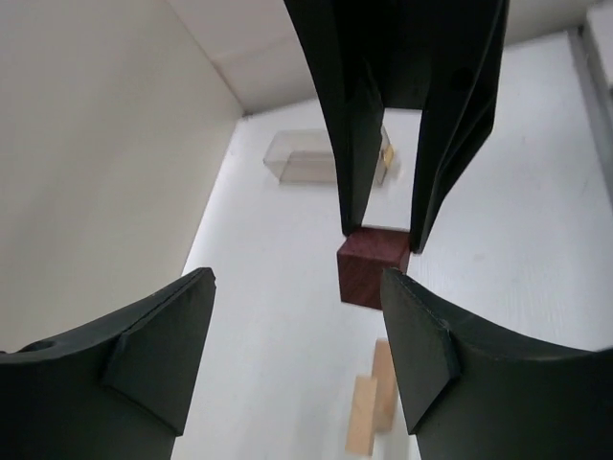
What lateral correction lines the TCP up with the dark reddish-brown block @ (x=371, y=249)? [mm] 34 to the right
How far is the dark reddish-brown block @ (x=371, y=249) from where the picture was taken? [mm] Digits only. 172
